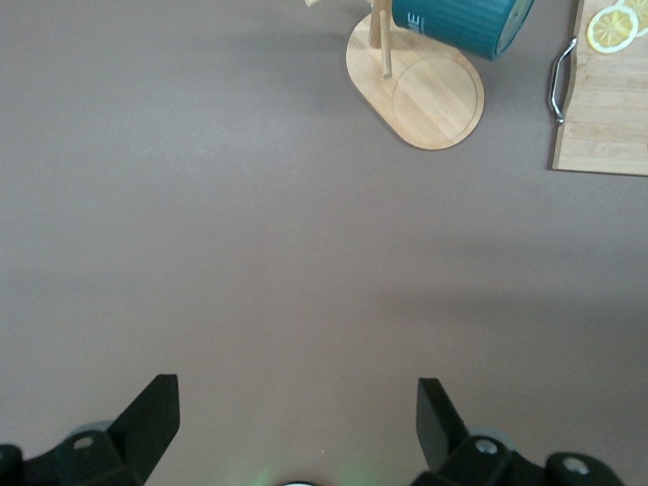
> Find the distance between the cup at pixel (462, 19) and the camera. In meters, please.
0.323 m.
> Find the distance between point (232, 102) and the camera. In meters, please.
0.601 m.
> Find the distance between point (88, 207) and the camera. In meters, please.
0.639 m.
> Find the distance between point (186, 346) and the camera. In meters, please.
0.667 m.
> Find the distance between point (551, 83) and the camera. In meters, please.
0.569 m.
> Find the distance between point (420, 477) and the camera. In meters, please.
0.087 m.
